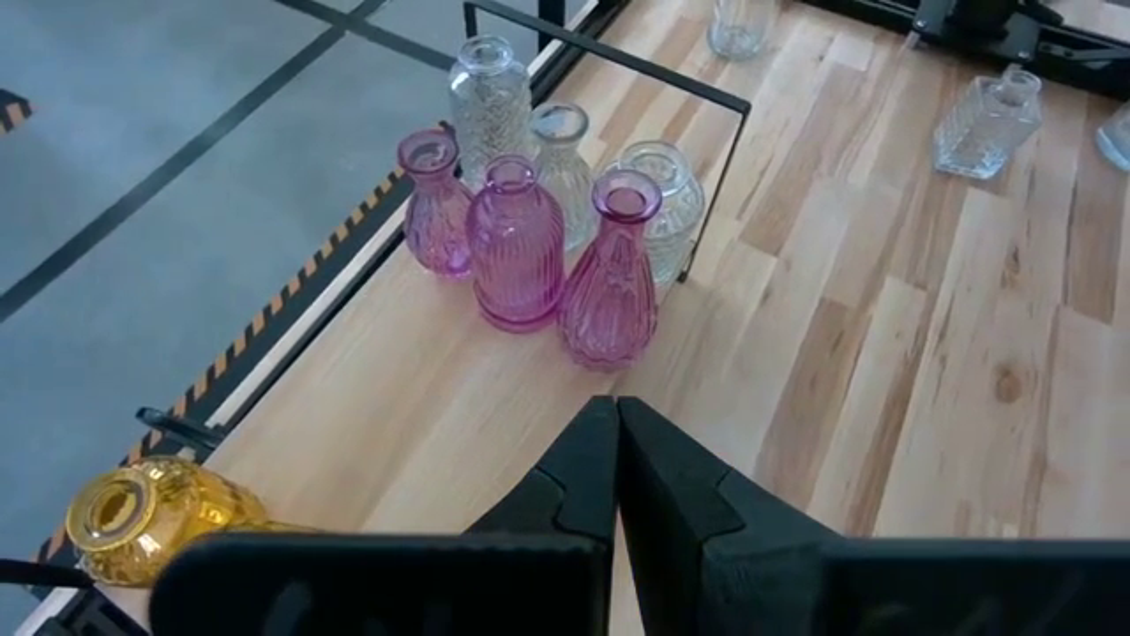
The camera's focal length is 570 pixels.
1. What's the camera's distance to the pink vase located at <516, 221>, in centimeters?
33.0 centimeters
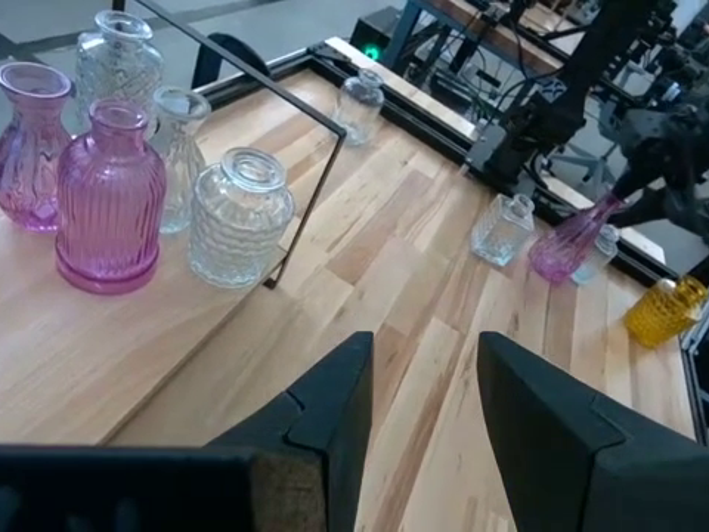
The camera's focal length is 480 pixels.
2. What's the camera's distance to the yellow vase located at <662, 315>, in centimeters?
65.2 centimeters
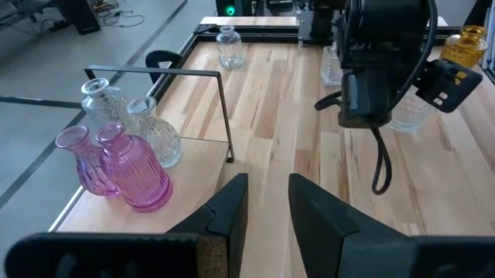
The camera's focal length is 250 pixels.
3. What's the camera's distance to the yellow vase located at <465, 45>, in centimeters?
51.2 centimeters
